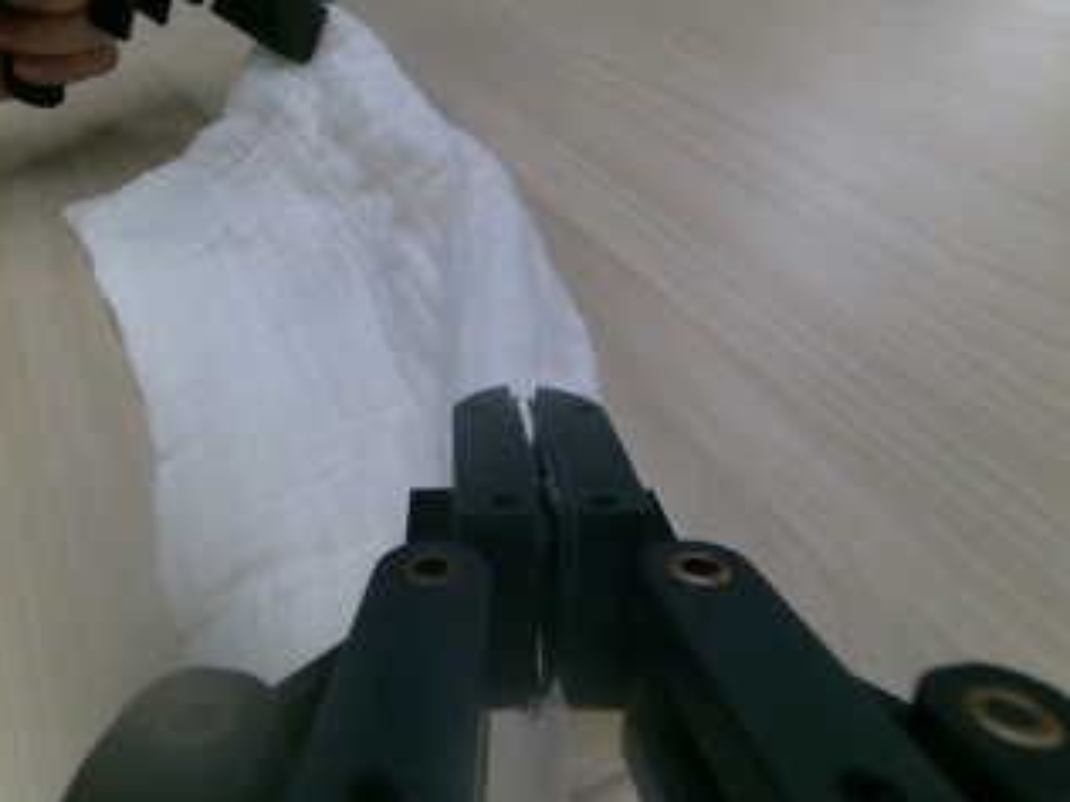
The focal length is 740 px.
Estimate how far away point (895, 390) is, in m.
0.184
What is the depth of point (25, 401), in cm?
23.6
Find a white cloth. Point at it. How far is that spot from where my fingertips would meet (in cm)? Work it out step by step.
Where the fingertips would meet: at (517, 462), depth ≈ 11.2 cm
White cloth: at (333, 289), depth ≈ 24.1 cm
Forward = object depth − fingertip depth = 24.1 − 11.2 = 12.9 cm
Right of the fingertips ≈ -5.0 cm
Down from the fingertips ≈ -4.7 cm
Straight-line distance = √(forward² + right² + down²) = √(12.9² + (-5.0)² + (-4.7)²) = 14.6 cm
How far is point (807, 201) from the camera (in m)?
0.237
